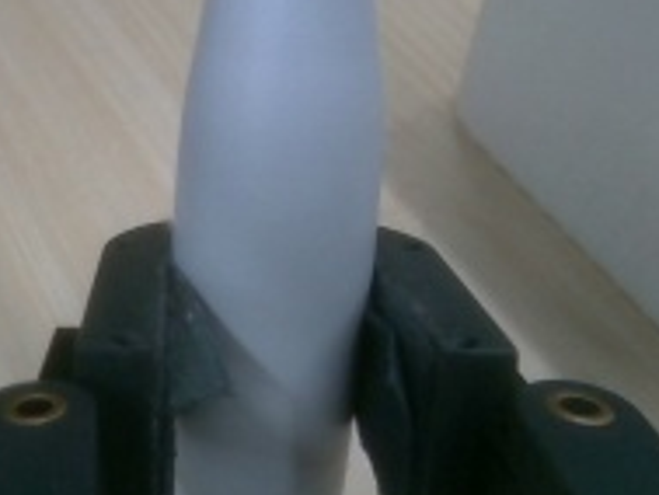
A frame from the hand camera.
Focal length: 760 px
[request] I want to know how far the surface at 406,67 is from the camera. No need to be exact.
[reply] About 11 inches from the camera.
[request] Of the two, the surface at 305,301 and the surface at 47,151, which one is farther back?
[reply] That would be the surface at 47,151.
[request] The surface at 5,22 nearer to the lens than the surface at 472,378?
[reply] no
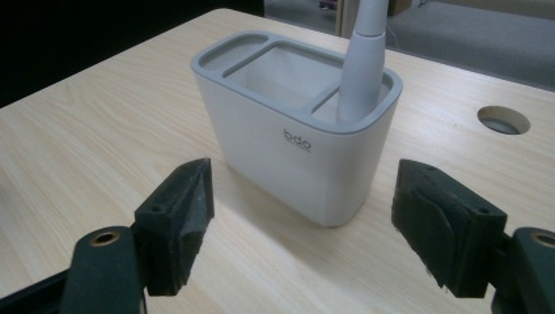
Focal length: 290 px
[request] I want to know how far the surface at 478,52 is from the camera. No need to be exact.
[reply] About 57 inches from the camera.
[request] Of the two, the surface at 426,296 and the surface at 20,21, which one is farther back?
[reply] That would be the surface at 20,21.
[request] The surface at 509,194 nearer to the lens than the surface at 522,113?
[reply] yes
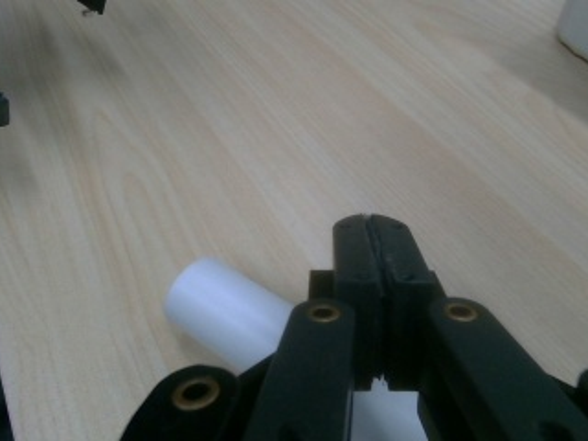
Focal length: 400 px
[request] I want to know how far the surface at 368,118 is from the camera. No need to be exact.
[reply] About 7 inches from the camera.
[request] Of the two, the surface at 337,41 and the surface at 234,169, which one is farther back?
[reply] That would be the surface at 337,41.
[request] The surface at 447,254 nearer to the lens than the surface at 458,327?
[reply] no
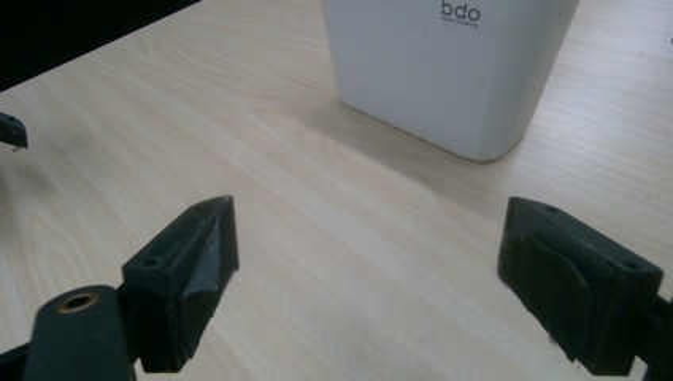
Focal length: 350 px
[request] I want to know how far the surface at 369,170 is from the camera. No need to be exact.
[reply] About 9 inches from the camera.
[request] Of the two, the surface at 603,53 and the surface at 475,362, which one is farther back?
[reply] That would be the surface at 603,53.
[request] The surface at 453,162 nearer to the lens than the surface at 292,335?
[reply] no
